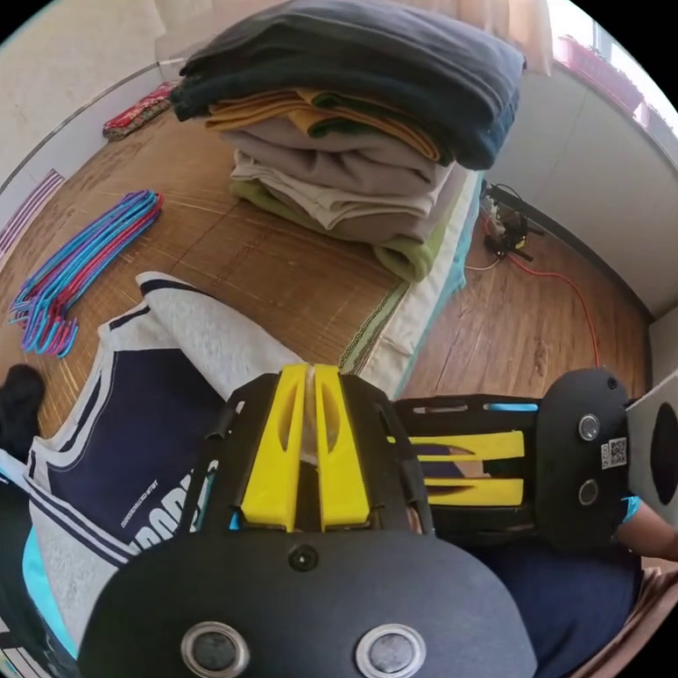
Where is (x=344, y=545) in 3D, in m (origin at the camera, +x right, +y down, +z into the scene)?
(0.003, 0.047, 0.044)

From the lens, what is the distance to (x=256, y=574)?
0.117 ft

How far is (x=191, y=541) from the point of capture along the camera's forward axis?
39mm

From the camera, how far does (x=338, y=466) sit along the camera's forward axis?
70mm

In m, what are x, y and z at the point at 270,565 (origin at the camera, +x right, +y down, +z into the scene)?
(-0.014, 0.049, 0.038)

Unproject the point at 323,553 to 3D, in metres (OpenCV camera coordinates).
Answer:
(-0.002, 0.048, 0.042)

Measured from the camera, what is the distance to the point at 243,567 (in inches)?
1.44

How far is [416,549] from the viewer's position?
0.043 metres

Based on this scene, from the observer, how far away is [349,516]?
5.6 centimetres

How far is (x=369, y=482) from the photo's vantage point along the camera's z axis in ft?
0.215

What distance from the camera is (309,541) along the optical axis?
0.044 meters

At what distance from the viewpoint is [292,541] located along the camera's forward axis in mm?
44
